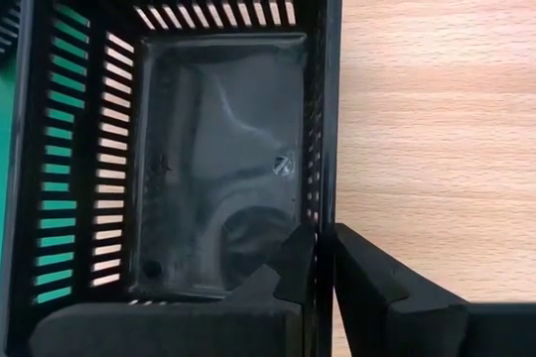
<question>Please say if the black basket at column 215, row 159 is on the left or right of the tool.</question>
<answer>Left</answer>
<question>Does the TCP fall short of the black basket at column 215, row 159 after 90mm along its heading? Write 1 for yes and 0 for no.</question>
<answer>0</answer>
